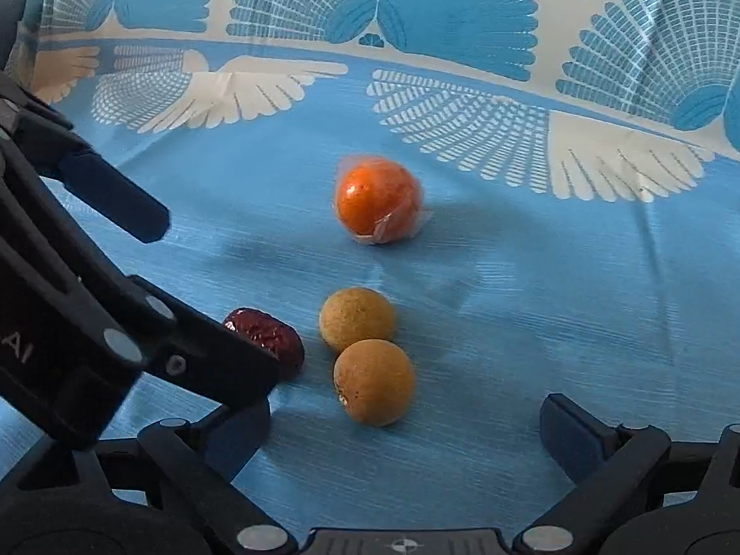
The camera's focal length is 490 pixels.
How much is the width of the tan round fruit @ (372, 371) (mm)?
Approximately 25 mm.

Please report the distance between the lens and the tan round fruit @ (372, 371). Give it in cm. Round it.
I'd estimate 15 cm.

